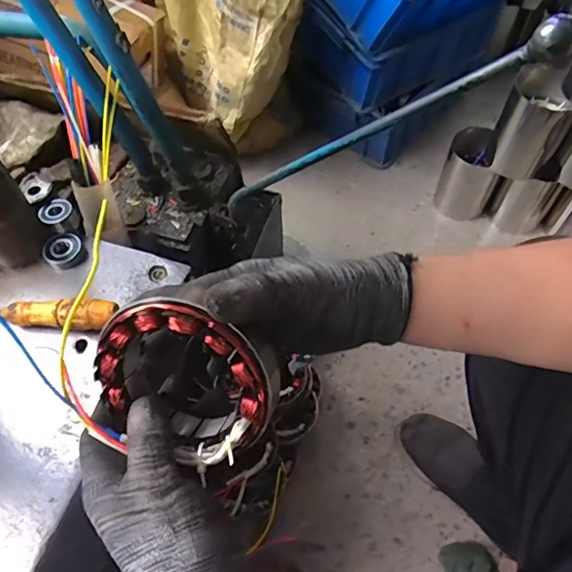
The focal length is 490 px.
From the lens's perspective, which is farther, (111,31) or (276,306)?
(111,31)

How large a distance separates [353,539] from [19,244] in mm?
655

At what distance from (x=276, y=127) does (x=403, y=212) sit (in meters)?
0.40

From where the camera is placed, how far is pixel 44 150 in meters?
0.70

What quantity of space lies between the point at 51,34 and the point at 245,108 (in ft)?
1.91

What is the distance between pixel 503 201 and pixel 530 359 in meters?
0.82

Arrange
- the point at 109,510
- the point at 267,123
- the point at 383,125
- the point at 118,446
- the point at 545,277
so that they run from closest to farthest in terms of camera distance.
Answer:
the point at 109,510 < the point at 118,446 < the point at 545,277 < the point at 383,125 < the point at 267,123

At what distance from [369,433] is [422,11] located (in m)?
0.78

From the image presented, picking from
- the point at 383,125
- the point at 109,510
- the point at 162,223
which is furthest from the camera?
the point at 162,223

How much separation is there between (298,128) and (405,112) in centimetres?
92.9

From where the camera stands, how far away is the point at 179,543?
0.25 metres

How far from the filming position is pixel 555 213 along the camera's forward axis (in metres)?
1.08

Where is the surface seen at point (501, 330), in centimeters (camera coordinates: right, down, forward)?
(15.5, 3.2, 34.8)

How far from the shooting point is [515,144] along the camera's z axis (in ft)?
3.43

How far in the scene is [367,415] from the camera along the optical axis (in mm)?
906

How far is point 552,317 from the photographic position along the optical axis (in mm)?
338

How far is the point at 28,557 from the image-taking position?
37.0 centimetres

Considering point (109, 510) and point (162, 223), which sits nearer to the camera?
point (109, 510)

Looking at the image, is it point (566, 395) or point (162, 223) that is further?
point (162, 223)

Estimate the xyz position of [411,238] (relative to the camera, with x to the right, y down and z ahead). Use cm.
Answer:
(26.9, -10.0, 105.2)

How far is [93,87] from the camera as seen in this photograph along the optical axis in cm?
55.7

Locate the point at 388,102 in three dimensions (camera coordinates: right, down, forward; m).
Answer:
(0.248, -0.442, 1.202)

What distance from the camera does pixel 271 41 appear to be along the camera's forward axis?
0.89 m
